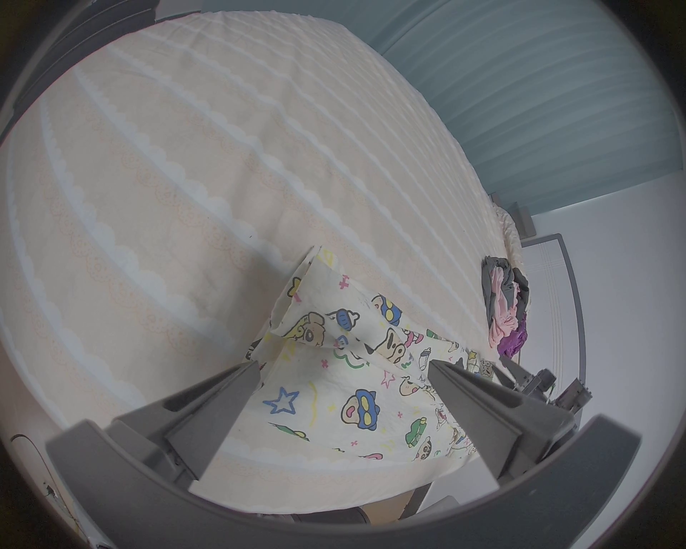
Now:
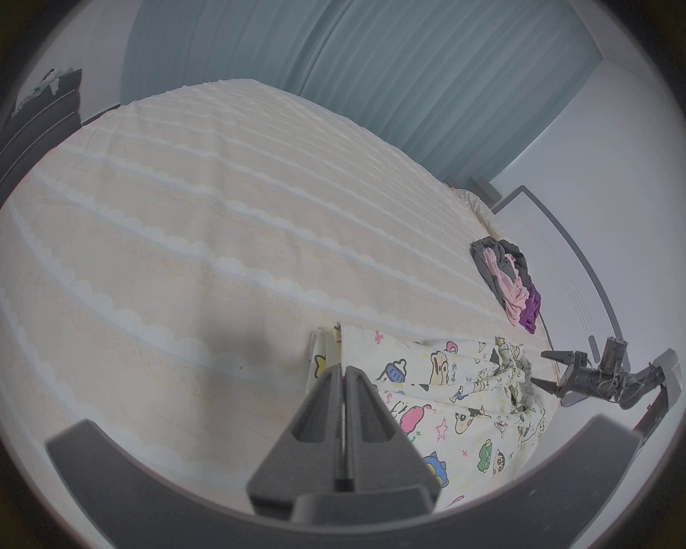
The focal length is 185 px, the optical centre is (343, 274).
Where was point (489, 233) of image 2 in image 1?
[508, 257]
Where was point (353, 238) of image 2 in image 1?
[380, 190]
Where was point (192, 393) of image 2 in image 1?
[203, 239]
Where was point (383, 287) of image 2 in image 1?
[389, 239]
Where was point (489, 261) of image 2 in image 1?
[495, 279]
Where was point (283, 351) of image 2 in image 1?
[289, 241]
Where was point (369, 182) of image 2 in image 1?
[415, 155]
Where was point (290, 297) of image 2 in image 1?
[311, 205]
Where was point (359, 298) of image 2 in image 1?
[365, 235]
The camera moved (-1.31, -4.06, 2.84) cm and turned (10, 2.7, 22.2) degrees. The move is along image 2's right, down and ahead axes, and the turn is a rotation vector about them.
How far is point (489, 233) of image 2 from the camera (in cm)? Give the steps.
Match in image 1: (508, 257)
Lens distortion: too large to triangulate
Depth by eye ≈ 90.9 cm
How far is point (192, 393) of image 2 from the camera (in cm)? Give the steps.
Match in image 1: (203, 239)
Lens distortion: too large to triangulate
Depth by eye ≈ 8.8 cm
